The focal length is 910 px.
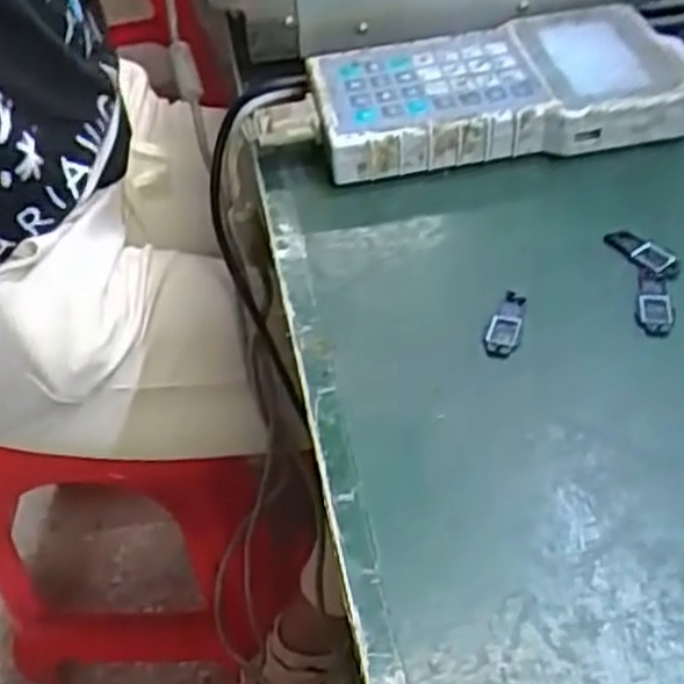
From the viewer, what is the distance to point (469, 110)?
49.7 centimetres

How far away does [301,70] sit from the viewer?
563mm

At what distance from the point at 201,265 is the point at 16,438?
201mm

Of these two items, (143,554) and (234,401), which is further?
(143,554)

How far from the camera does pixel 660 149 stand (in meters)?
0.513

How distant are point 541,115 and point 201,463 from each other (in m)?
0.407

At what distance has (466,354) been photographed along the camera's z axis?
0.410m

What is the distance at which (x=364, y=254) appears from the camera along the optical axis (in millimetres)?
465

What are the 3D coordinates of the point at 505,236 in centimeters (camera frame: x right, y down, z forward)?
(8.4, -5.4, 46.9)

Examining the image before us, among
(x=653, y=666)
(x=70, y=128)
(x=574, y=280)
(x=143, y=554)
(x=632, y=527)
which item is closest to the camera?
(x=653, y=666)

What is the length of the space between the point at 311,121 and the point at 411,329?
6.05 inches

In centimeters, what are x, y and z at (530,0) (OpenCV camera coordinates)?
(11.4, -20.7, 56.5)

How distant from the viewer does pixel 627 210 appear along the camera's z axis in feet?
1.562

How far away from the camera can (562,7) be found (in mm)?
560

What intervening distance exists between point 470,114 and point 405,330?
14.1cm

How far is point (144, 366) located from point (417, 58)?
29.9cm

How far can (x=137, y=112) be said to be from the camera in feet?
2.867

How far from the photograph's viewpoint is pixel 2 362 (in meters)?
0.661

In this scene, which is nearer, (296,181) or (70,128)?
(296,181)

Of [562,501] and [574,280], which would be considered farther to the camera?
[574,280]

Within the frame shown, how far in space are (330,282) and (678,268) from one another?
0.169 meters

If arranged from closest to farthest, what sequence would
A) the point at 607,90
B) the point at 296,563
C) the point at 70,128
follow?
1. the point at 607,90
2. the point at 70,128
3. the point at 296,563

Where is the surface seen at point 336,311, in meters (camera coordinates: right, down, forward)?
(-0.003, -0.014, 0.438)
